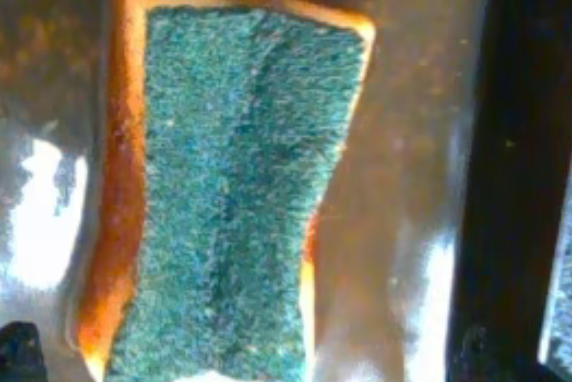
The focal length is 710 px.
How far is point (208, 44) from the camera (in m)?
0.14
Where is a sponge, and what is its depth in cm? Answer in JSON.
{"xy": [236, 68], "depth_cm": 13.8}
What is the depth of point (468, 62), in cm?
18.0
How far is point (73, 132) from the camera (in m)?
0.16
